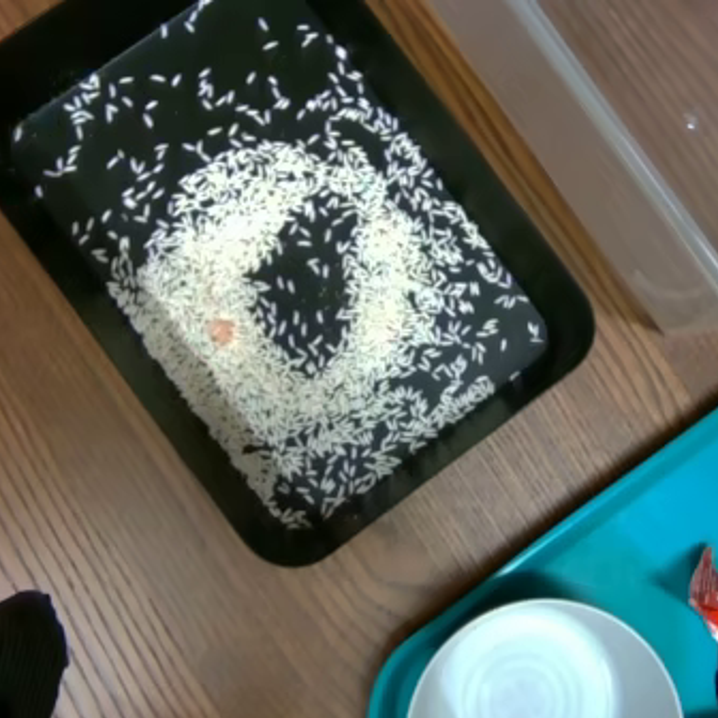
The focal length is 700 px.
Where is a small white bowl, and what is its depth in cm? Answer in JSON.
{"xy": [545, 693], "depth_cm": 33.9}
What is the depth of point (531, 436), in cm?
35.1
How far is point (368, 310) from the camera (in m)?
0.346
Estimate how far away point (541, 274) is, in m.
0.337
